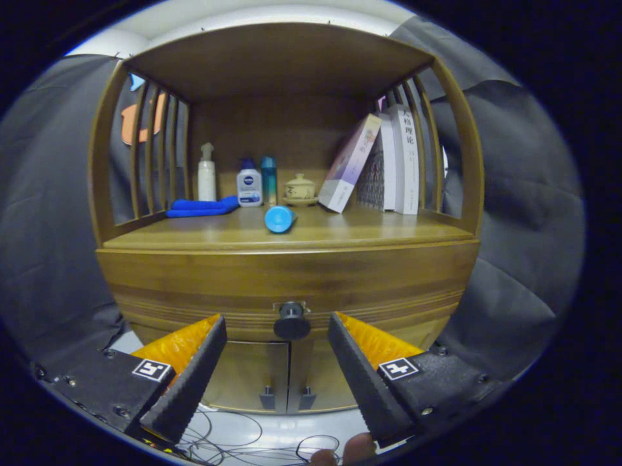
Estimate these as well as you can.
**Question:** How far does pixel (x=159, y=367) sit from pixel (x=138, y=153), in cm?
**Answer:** 37.7 centimeters

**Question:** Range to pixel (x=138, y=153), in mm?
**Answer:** 240 millimeters

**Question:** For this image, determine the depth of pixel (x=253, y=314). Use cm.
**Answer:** 20.9 centimeters

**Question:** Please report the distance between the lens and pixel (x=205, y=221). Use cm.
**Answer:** 31.9 centimeters

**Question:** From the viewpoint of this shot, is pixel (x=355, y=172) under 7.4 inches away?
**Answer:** no

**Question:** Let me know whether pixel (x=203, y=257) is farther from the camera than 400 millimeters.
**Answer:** no

